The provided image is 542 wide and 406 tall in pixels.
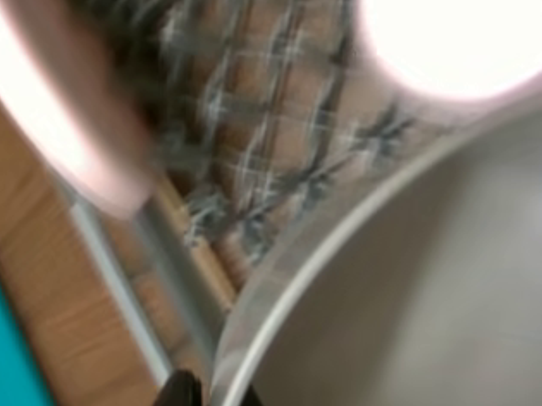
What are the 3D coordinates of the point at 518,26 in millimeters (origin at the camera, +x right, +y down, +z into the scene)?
(105, -76, 250)

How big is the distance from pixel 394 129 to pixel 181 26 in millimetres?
163

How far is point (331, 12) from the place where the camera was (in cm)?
35.8

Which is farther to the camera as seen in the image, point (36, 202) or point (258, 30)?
point (36, 202)

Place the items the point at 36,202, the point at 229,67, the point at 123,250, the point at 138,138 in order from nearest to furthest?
1. the point at 138,138
2. the point at 123,250
3. the point at 229,67
4. the point at 36,202

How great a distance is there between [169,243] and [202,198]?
0.040 meters

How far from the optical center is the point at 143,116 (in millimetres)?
388

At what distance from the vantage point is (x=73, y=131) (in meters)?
0.243

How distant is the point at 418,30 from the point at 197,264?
0.706 ft

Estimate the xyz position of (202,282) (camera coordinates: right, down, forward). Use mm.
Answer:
(-49, 56, 387)

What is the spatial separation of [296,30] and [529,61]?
158mm

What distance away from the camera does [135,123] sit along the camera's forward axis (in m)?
0.352

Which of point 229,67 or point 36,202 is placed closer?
point 229,67

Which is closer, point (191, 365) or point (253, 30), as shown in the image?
point (191, 365)

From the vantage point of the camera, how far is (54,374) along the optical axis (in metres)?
0.481

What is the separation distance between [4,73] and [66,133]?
1.42 inches

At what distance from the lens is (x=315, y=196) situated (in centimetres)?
36.8

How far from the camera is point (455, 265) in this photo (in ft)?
0.453

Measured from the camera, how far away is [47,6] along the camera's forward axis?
295 mm

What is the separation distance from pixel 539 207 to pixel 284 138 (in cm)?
24.9

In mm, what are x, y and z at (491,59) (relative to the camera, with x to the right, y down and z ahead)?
(95, -63, 256)

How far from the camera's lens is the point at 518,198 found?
137mm

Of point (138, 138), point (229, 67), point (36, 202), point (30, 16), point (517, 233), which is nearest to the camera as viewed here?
point (517, 233)
